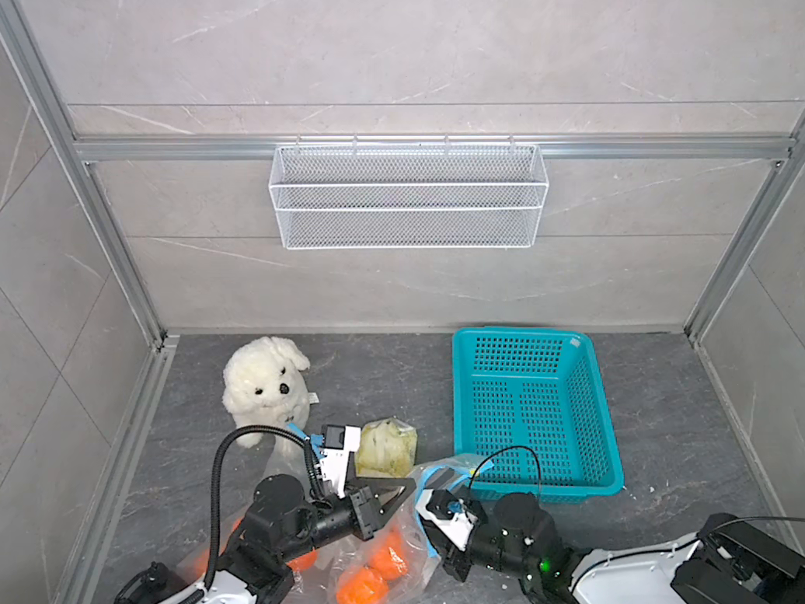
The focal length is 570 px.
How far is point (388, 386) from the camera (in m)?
1.137
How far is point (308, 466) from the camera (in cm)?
67.3
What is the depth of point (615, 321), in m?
1.260
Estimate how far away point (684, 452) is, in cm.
104.1
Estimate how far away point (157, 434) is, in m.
1.069
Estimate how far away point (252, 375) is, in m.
0.897
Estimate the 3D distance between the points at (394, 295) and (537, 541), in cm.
67.6
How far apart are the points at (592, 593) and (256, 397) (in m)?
0.569
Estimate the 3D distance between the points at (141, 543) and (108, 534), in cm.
7.8
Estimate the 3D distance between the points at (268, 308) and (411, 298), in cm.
30.9
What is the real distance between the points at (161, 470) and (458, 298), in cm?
67.5
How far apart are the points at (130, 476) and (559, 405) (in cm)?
81.2
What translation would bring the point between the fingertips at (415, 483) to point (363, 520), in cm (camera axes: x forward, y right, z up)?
-8.0, -6.5, -2.9
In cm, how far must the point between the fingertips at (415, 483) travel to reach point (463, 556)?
11.9
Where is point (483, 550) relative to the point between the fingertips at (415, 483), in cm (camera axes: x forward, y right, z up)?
-0.9, 9.1, -8.7
